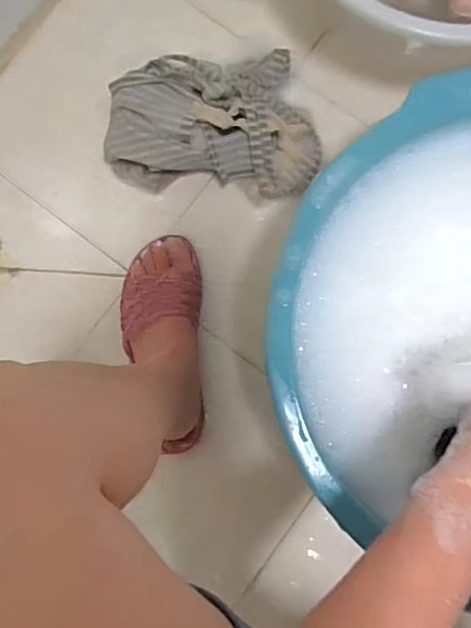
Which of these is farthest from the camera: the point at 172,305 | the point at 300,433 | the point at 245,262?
the point at 245,262

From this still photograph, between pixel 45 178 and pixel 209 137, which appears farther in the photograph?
pixel 45 178

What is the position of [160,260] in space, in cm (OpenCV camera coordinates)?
(-8.0, -5.7, 58.8)

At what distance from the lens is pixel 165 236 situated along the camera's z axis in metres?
0.608

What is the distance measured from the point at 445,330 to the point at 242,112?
0.300m

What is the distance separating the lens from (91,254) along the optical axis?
613 millimetres

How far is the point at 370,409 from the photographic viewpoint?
16.86 inches

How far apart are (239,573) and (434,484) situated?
13.48 inches

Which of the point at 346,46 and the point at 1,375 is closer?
the point at 1,375

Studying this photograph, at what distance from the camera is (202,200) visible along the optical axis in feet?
2.028

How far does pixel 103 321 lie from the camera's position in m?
0.594

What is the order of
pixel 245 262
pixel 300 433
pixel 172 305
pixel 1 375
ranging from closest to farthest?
pixel 1 375 < pixel 300 433 < pixel 172 305 < pixel 245 262

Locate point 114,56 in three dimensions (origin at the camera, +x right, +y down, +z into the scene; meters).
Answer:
(-0.138, -0.293, 0.619)

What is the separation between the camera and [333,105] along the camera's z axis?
613 mm

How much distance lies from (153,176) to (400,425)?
0.365 metres

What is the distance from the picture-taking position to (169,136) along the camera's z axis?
547 millimetres

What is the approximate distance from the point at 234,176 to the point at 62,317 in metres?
0.242

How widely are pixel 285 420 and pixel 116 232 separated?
313 millimetres

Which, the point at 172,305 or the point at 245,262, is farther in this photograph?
the point at 245,262

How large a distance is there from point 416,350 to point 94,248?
363mm

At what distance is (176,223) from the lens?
0.614 m

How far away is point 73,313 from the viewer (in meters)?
0.603

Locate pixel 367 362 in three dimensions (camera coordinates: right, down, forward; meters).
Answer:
(0.105, 0.038, 0.434)
